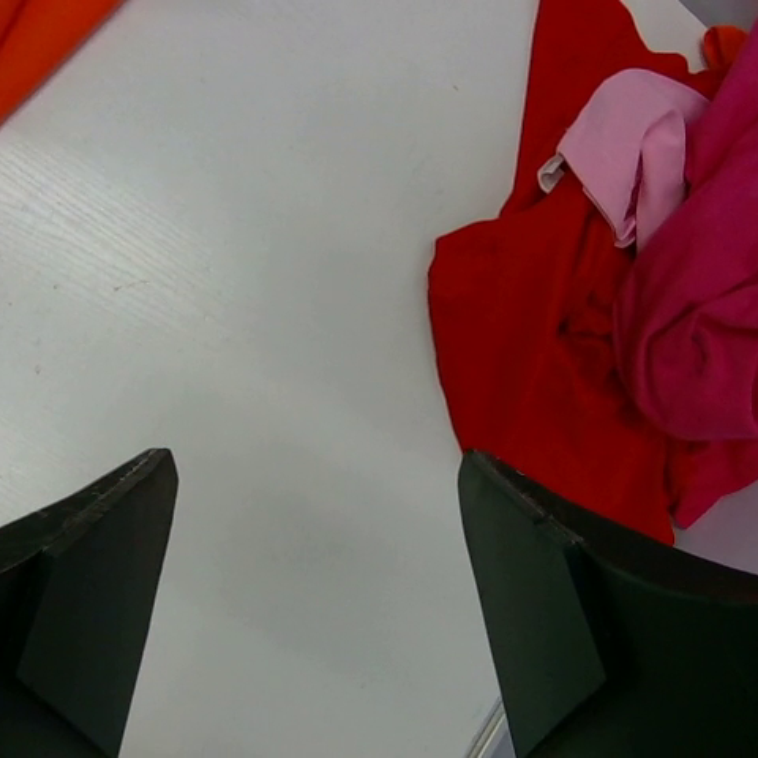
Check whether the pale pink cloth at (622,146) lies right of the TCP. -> yep
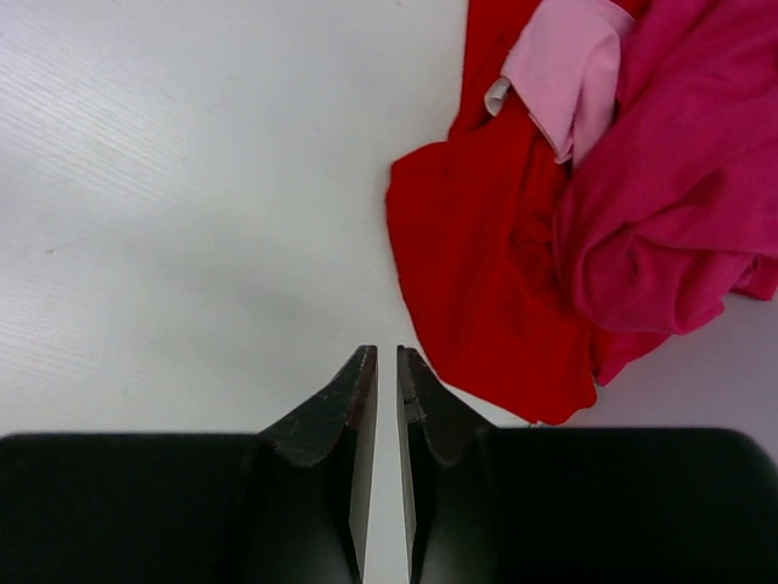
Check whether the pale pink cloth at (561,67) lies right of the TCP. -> yep
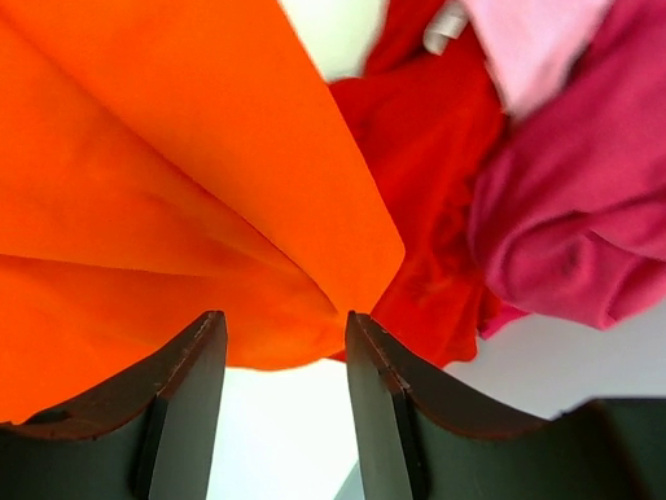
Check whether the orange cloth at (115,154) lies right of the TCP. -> nope
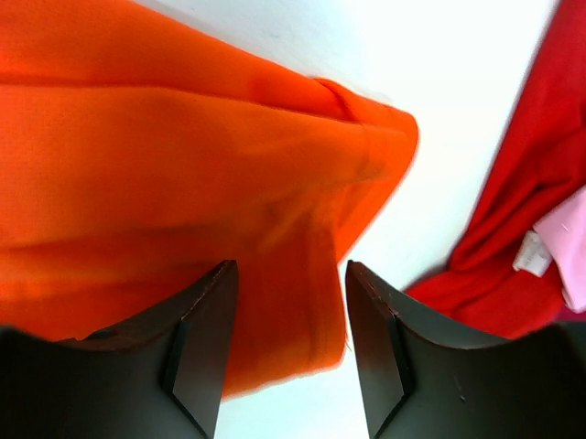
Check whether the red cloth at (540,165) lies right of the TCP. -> yep
